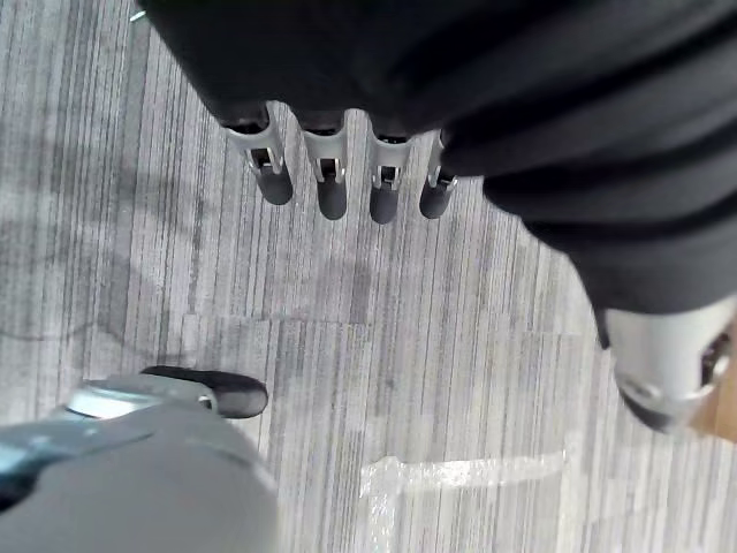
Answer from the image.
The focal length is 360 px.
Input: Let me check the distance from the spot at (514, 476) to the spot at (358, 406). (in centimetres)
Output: Around 38.0 centimetres, point to point.
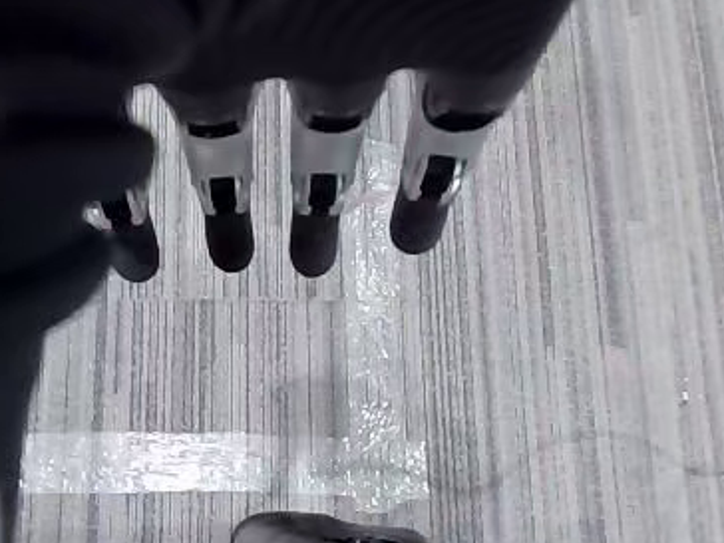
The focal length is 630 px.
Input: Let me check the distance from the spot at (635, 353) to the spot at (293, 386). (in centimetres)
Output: Around 36.0 centimetres, point to point.
